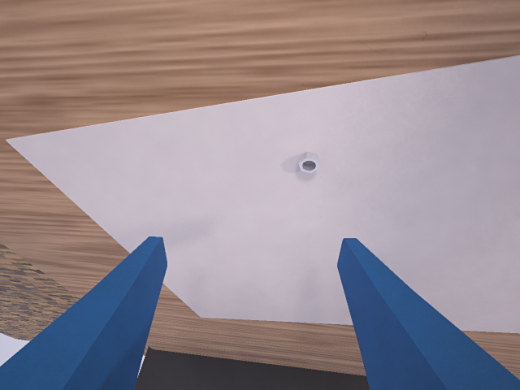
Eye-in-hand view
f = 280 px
For this frame, decide whether the end effector is aligned with the nut to within 2.3 centimetres.
Options: No | Yes
No
Determine how far the end effector tips are from pixel <439, 36>.
Options: 17 centimetres | 11 centimetres | 25 centimetres
11 centimetres
I need the offset from my fingertips to pixel <430, 41> along my own left/right, up/down and forward/back axes.
Options: 6 centimetres to the left, 8 centimetres down, 1 centimetre forward | 6 centimetres to the right, 8 centimetres down, 1 centimetre forward | 6 centimetres to the left, 8 centimetres up, 1 centimetre forward | 6 centimetres to the right, 8 centimetres up, 1 centimetre forward
6 centimetres to the right, 8 centimetres up, 1 centimetre forward
left/right distance from the fingertips to pixel <207, 80>
I need it in cm. No need to be exact.
2 centimetres to the left
Would the gripper still be short of the nut after advancing 2.3 centimetres in the direction it points?
Options: Yes | No
Yes
